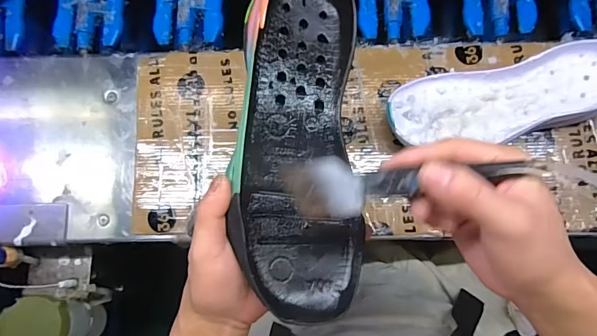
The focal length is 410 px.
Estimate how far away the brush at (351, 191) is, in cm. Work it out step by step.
Edges: (282, 173), (541, 171)
Physical span across the line of sight ≈ 16.0 cm
Span in pixels = √((541 − 282)² + (173 − 171)²) = 259 px
Depth = focal length × physical span ÷ span in pixels = 410 × 16.0 ÷ 259 = 25.3 cm
